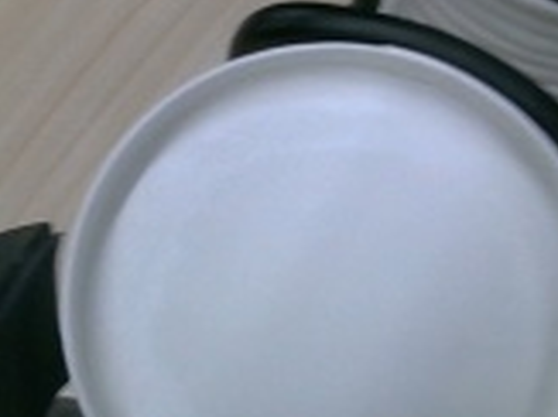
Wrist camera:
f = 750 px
deeper object, the spot at pixel [439, 152] vs the spot at pixel [135, 73] = spot at pixel [135, 73]
deeper object, the spot at pixel [350, 56] vs the spot at pixel [80, 70] = spot at pixel [80, 70]
3D dist the spot at pixel [135, 73] to the spot at pixel [203, 121] (m) = 0.173
measured distance the spot at pixel [80, 70] to the spot at pixel [439, 152] (m) = 0.191
